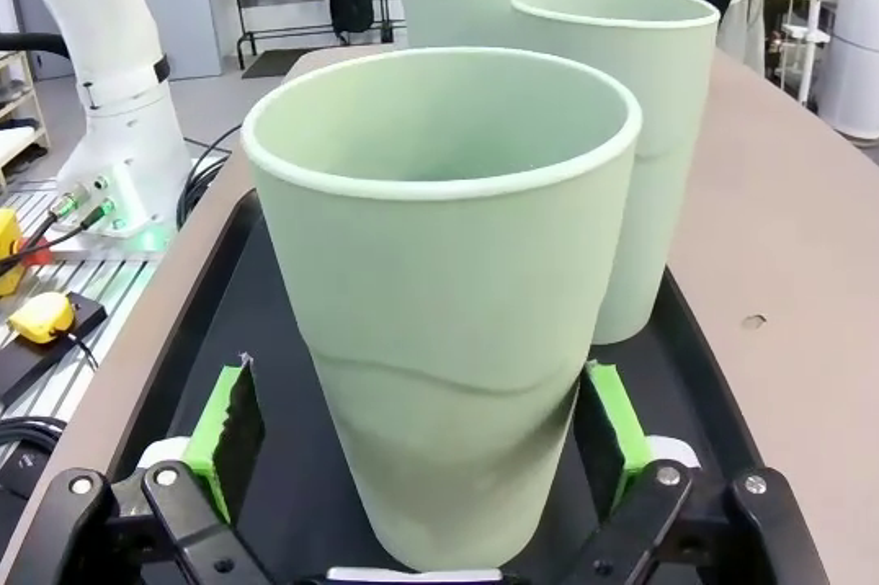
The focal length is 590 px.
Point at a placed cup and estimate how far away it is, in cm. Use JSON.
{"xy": [443, 185], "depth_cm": 9.2}
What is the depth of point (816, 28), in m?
2.232
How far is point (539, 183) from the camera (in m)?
0.092
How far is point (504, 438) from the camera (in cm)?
13.1
